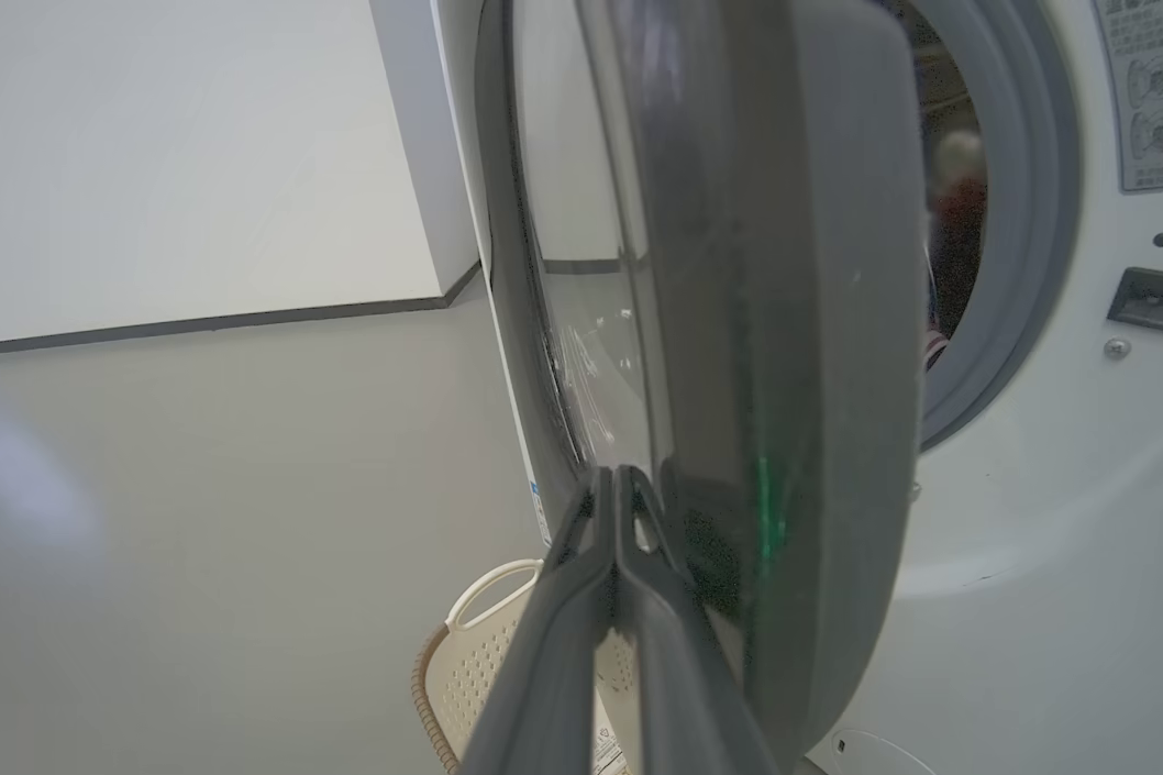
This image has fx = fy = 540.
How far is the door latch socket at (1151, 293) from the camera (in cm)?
18.0
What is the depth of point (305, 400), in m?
1.176
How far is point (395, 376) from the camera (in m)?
1.237
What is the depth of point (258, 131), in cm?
139.8
